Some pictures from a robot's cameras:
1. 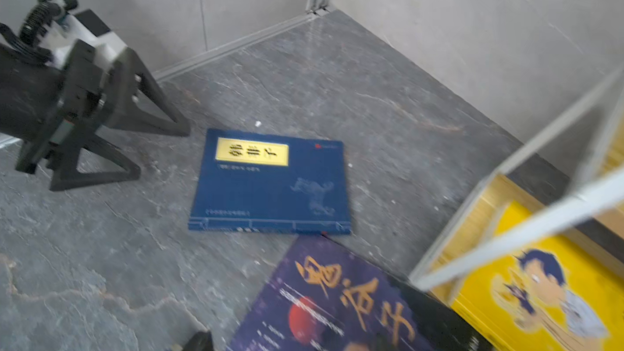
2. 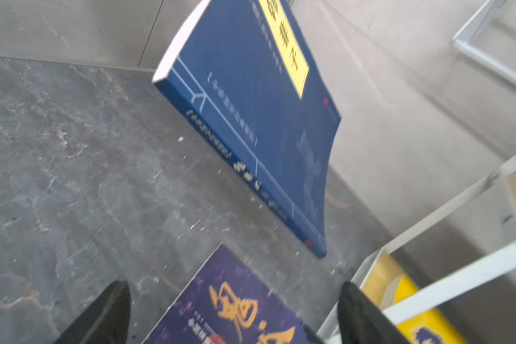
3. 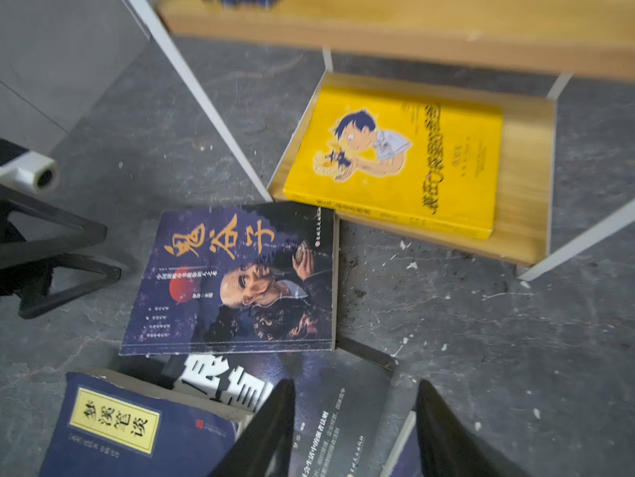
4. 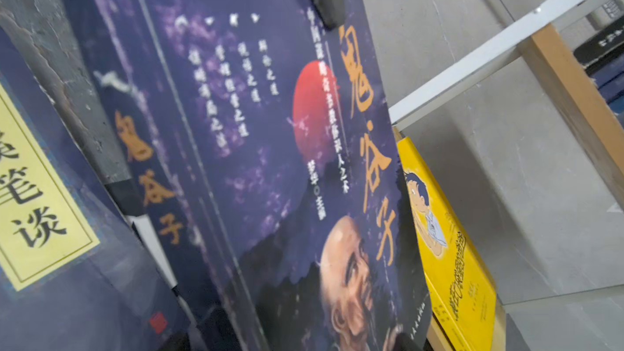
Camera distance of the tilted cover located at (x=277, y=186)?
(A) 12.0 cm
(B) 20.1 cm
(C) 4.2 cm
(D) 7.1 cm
(D) 7.1 cm
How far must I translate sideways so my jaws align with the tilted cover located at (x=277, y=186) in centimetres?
0.5 cm to the left
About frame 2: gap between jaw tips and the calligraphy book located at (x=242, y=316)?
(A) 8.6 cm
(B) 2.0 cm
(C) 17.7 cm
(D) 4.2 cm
(C) 17.7 cm
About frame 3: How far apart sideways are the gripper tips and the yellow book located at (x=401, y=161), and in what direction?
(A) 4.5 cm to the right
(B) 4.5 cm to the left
(A) 4.5 cm to the right
